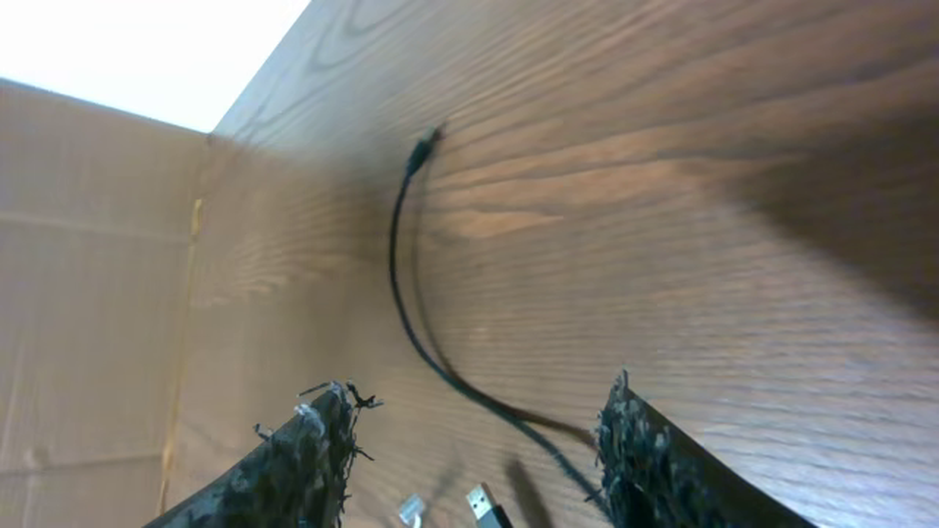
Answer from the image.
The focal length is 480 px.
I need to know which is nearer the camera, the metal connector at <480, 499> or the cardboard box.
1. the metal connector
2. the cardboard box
1

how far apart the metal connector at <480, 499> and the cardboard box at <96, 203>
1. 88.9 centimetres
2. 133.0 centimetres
1

